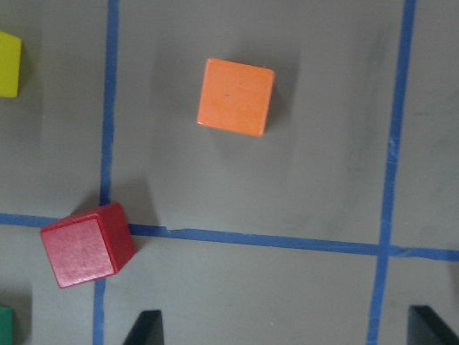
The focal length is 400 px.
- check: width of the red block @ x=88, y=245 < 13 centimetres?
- Yes
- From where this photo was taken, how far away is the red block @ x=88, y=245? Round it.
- 30 centimetres
